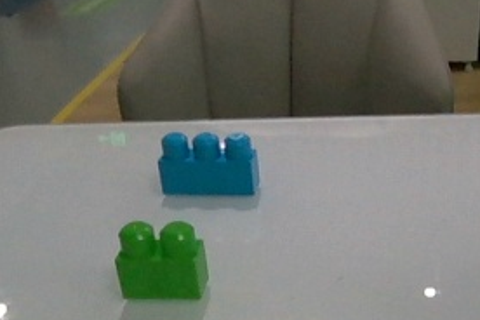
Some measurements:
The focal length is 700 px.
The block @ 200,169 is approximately 6.3cm in width.
